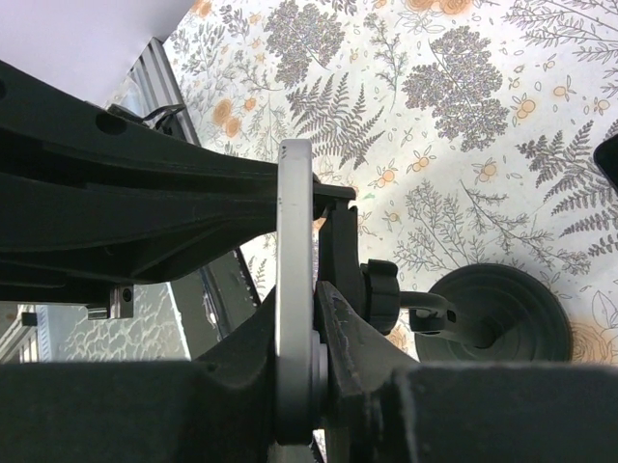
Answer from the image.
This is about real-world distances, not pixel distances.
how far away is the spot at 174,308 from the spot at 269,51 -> About 367 mm
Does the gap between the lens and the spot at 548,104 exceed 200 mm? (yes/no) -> Yes
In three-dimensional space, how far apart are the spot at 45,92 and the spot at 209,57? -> About 577 mm
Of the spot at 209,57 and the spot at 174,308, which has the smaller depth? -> The spot at 174,308
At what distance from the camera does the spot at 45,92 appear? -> About 124 mm
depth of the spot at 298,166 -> About 94 mm
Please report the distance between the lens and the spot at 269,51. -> About 562 mm
